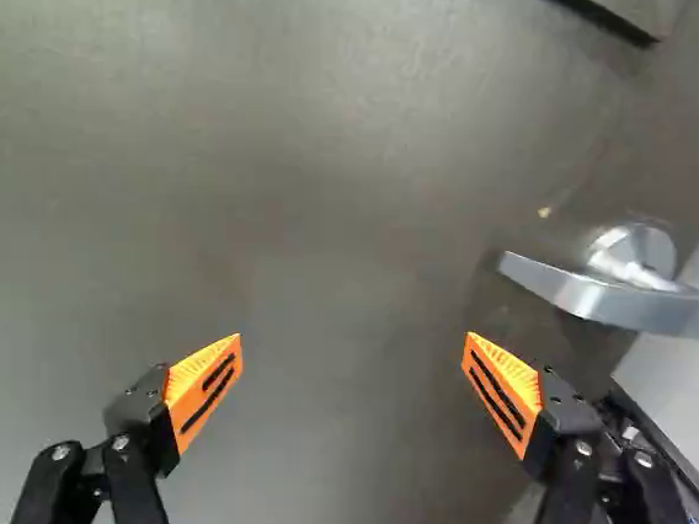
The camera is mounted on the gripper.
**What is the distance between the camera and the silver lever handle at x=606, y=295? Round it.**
17 centimeters or so.

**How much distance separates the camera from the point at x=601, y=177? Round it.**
Looks like 21 centimeters.

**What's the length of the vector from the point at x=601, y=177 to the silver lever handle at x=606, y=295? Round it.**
About 10 centimeters apart.

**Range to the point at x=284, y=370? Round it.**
Close to 23 centimeters.

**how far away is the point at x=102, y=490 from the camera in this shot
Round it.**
The depth is 10 centimeters.

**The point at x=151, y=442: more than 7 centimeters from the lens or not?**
yes

